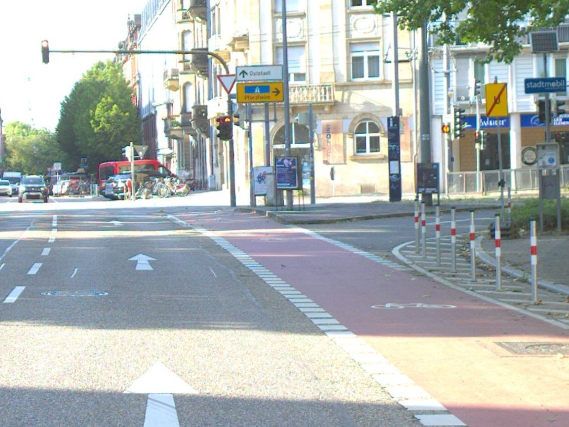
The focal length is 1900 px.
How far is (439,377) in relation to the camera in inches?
532

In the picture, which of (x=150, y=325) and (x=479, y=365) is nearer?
(x=479, y=365)

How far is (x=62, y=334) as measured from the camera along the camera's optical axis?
16730 millimetres

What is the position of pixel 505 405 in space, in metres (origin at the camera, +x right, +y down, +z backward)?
(1.38, 1.19, -11.96)

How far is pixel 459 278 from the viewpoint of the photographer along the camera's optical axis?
2506 centimetres

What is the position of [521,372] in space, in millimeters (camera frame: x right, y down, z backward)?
(1717, 1143, -13858)

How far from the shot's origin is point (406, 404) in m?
12.1

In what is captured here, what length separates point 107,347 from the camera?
15409 mm

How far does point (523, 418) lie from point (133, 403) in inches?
95.8

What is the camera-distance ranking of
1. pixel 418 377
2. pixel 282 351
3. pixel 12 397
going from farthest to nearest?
pixel 282 351 → pixel 418 377 → pixel 12 397

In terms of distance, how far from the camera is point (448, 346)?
51.5 ft

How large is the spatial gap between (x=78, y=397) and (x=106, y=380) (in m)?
0.99

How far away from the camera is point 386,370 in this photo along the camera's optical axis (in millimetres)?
13981

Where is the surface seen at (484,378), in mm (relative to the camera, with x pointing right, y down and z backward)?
(1408, 1154, -13468)

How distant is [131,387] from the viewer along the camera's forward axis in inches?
508

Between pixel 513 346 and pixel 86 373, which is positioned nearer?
pixel 86 373

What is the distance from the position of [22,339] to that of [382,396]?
15.1ft

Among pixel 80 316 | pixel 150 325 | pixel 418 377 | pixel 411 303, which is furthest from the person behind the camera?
pixel 411 303

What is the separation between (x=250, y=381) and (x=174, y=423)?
2.32m

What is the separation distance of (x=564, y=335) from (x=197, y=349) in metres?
3.39

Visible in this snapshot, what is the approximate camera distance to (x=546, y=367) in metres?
14.2

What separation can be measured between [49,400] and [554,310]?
8.69 meters

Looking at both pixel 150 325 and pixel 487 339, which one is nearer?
pixel 487 339
